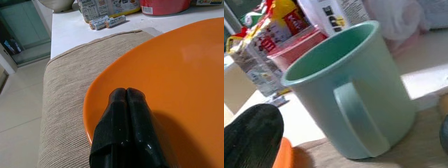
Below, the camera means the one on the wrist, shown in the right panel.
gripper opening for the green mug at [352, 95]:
7 centimetres.
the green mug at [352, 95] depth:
15 centimetres.
